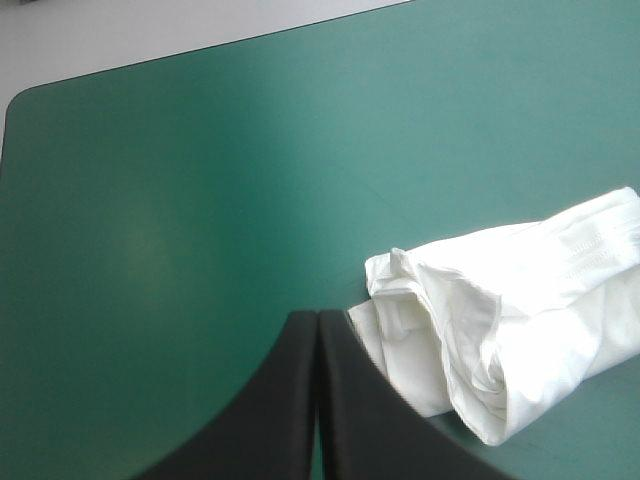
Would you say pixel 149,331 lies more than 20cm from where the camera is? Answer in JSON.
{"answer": true}

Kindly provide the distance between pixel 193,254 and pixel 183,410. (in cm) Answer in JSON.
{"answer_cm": 14.2}

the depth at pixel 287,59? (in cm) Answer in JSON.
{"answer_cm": 58.1}

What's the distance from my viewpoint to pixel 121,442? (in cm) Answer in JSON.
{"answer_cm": 41.5}

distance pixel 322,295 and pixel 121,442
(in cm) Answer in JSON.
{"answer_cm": 20.6}

